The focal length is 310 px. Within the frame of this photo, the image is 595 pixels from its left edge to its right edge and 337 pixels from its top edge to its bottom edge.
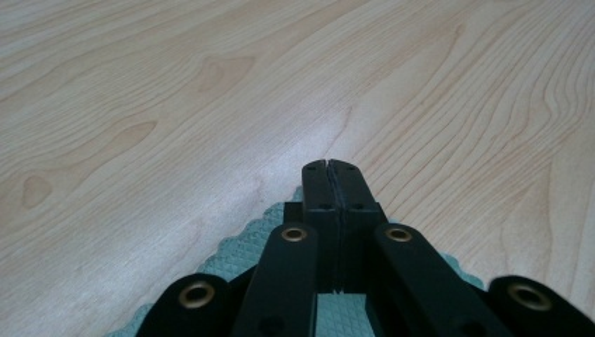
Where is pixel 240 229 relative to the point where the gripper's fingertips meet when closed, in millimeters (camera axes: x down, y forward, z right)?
(19, 18, -34)

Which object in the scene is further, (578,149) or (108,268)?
(578,149)

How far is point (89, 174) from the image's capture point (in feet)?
0.455

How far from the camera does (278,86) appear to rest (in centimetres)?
17.1

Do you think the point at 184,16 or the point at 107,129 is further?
the point at 184,16

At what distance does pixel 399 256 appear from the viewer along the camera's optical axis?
2.58 inches

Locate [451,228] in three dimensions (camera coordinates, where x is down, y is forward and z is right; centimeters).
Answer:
(2.8, 14.4, 7.3)

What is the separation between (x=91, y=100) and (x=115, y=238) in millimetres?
76

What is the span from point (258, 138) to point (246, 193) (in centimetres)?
3.0

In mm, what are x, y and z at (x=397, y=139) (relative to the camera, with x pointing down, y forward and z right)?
(-16, 163, 53)

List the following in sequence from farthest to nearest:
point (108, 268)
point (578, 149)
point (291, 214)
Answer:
point (578, 149) > point (108, 268) > point (291, 214)

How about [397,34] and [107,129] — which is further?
[397,34]

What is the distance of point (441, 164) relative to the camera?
0.158 metres

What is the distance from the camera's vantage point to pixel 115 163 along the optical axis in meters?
0.142

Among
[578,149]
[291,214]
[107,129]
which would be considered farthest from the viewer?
[578,149]

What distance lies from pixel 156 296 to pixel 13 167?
3.57 inches

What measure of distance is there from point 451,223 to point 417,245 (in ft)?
0.291

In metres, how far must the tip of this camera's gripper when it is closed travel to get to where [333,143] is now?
0.050

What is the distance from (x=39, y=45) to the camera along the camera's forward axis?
169 millimetres

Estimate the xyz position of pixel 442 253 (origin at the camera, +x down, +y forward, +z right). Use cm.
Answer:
(3.8, 13.7, 6.6)

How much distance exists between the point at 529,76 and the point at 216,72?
0.643ft

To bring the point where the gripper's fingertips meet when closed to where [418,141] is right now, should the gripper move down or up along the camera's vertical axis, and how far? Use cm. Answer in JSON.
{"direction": "up", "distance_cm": 2.2}

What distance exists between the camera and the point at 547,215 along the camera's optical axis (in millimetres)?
151

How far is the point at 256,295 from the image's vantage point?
5.5 cm

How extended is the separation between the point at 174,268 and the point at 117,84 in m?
0.104

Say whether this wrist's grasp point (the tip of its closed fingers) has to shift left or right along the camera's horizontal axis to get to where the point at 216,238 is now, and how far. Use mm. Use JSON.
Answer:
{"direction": "left", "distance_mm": 45}

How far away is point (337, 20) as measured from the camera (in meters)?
0.200
